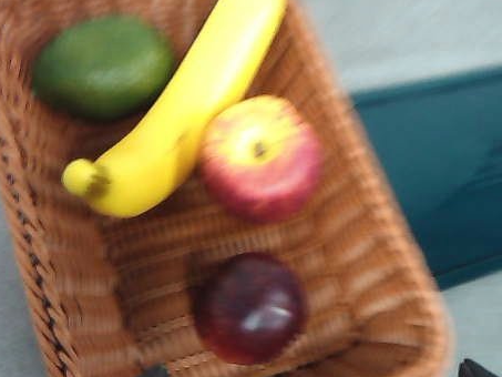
How long do you think the dull green avocado-like fruit at x=103, y=64 is?
81 mm

i need the depth for the long yellow banana at x=192, y=94
296 mm

